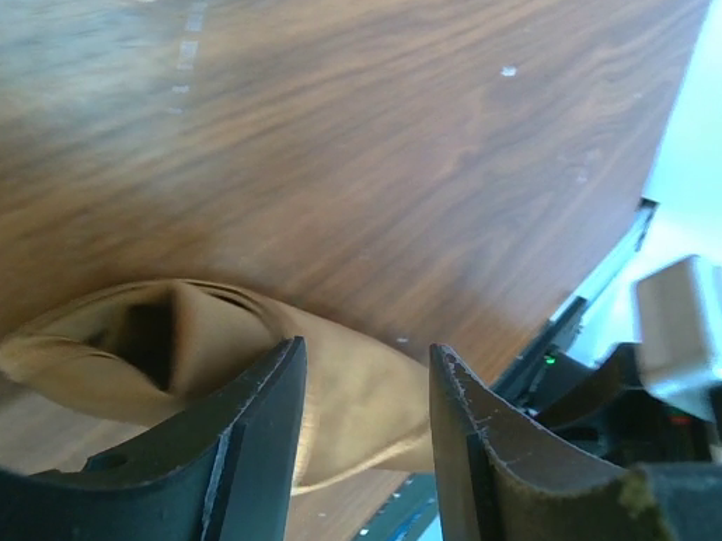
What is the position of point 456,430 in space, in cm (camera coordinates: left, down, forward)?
(-1.5, 2.6, 8.8)

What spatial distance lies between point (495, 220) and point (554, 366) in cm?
24.9

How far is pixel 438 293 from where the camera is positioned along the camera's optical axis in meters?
0.292

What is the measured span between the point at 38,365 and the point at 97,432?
0.135 ft

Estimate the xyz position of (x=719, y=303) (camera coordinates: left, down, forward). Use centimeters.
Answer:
(-10.3, 0.9, 14.9)

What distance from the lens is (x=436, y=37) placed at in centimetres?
19.1

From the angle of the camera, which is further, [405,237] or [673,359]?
[405,237]

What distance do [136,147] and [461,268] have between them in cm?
20.6

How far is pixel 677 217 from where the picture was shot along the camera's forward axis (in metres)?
0.645

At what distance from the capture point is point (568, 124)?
32.6cm

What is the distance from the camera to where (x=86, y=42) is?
0.110 m

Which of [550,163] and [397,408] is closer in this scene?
[397,408]

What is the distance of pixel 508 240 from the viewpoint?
336mm

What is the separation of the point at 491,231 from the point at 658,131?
32.7cm

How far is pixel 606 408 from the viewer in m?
0.213

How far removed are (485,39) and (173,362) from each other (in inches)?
6.70

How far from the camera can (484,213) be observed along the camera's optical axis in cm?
29.1

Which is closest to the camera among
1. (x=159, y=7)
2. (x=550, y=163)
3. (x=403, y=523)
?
(x=159, y=7)

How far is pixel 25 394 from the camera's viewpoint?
136 mm

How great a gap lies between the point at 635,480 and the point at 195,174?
0.131m

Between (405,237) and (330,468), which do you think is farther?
(405,237)

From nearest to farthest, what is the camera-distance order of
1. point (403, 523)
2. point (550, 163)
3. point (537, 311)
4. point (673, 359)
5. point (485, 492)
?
point (485, 492) → point (673, 359) → point (550, 163) → point (403, 523) → point (537, 311)

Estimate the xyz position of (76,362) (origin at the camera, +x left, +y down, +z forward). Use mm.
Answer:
(64, 21, 127)
